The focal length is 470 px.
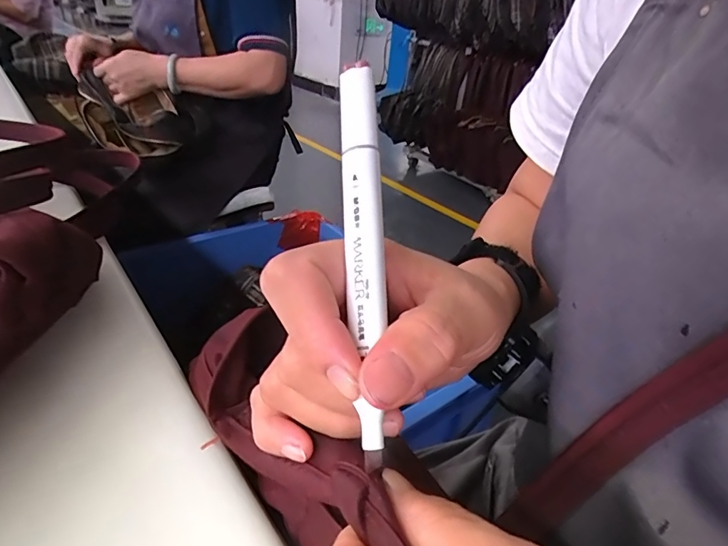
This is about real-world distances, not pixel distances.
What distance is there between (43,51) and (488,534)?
9.026ft

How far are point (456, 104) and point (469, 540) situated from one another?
2.25m

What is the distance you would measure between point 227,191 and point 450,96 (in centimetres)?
142.6

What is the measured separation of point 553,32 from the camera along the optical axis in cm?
158.9

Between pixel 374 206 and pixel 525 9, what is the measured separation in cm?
182.4

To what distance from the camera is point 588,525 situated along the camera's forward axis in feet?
0.59

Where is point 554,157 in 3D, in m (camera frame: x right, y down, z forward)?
(0.117, -0.071, 0.290)

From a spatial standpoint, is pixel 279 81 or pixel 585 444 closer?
pixel 585 444

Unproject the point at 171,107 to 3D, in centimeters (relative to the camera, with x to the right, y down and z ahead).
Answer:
(-39.7, -34.1, 97.3)

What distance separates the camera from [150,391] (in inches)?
9.40

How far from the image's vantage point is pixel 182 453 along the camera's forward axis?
0.689 ft

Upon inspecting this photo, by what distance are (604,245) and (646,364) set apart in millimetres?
42

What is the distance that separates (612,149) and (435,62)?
7.535ft

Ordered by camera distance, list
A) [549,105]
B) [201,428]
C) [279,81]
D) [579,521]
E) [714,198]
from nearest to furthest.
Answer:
[714,198], [579,521], [201,428], [549,105], [279,81]

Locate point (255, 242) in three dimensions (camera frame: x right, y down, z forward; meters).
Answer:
(-0.251, -0.070, 1.088)

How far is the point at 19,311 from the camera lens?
0.667ft

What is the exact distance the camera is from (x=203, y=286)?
1.05 m

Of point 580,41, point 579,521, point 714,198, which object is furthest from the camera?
point 580,41

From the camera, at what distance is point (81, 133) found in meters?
1.36

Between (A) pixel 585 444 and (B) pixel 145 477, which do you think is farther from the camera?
(B) pixel 145 477

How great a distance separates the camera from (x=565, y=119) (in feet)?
0.89

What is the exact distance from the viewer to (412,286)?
17.1 cm

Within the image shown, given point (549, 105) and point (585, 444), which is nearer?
point (585, 444)
